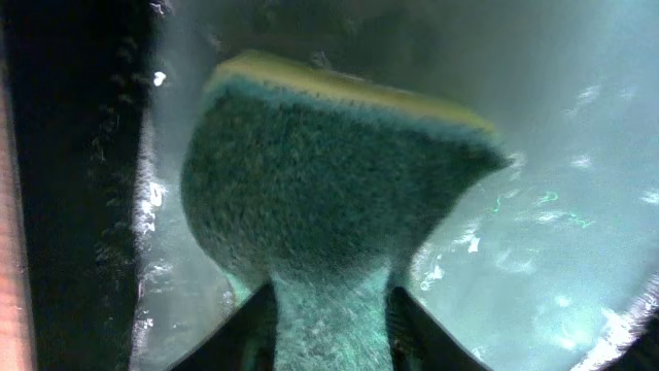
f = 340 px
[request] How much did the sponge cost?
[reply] Can't tell from the photo.
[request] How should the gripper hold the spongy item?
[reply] Gently squeeze its sides.
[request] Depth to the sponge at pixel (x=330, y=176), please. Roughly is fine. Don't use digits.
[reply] Eight centimetres.
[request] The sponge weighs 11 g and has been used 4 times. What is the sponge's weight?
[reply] It weighs 11 g.
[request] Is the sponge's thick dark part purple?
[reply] Green.
